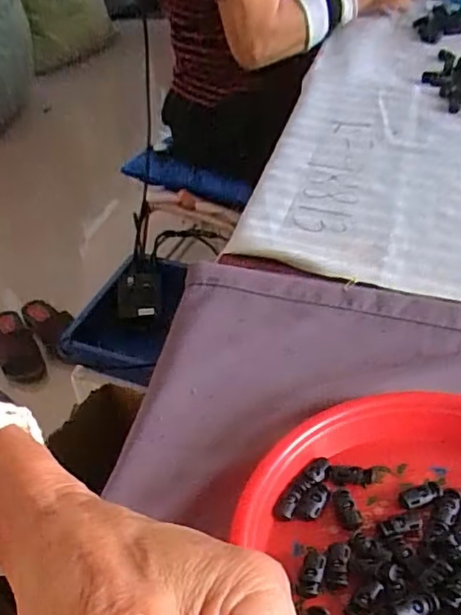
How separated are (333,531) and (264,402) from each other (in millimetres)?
118

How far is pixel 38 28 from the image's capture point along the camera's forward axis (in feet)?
7.839

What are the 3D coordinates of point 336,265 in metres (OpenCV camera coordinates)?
(0.100, -0.028, 0.561)

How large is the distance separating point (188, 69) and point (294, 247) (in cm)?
64.9

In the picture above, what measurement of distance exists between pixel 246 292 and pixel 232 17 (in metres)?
0.580

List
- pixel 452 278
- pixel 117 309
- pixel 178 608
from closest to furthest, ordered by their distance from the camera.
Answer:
pixel 178 608
pixel 452 278
pixel 117 309

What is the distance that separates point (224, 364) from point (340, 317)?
113 mm

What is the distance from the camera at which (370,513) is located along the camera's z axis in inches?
13.81

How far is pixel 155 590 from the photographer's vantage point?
131 mm

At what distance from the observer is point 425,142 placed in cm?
74.5

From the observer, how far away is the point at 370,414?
395mm

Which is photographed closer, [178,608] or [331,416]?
[178,608]

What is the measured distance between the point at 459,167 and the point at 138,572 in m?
0.663

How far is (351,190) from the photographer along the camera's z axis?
667 mm

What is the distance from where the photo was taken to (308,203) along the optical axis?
25.50 inches

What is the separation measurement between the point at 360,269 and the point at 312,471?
0.796 ft

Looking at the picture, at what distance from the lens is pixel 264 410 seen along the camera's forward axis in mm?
422

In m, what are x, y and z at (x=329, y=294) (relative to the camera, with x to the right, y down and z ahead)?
(0.089, -0.002, 0.525)

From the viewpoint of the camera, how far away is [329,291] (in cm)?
52.9

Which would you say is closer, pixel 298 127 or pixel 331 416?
pixel 331 416

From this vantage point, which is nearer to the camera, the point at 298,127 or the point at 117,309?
the point at 298,127

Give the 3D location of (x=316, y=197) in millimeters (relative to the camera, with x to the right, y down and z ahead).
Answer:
(92, -102, 656)

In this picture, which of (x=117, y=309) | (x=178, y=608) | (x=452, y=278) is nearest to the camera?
(x=178, y=608)
